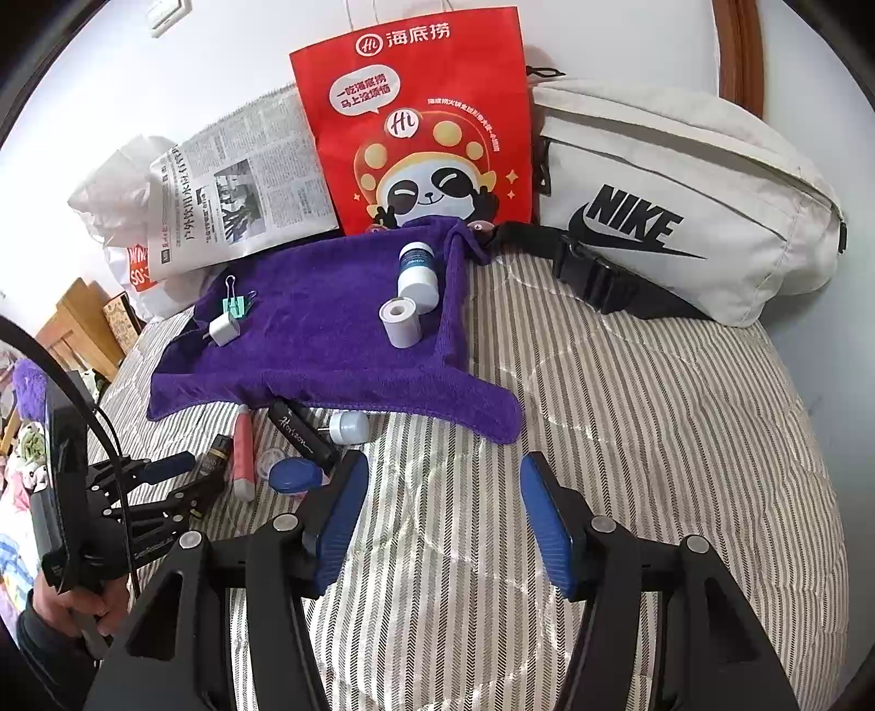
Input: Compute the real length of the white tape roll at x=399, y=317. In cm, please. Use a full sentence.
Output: Taking its longest dimension, the white tape roll at x=399, y=317 measures about 4.1 centimetres.
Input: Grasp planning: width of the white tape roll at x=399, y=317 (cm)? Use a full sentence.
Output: A gripper closing on the white tape roll at x=399, y=317 needs an opening of about 2.7 centimetres.
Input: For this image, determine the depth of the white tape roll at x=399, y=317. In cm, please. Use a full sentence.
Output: In this image, the depth of the white tape roll at x=399, y=317 is roughly 25.5 centimetres.
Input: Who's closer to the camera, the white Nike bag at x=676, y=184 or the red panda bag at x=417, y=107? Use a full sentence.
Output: From the camera's viewpoint, the closer of the white Nike bag at x=676, y=184 and the red panda bag at x=417, y=107 is the white Nike bag.
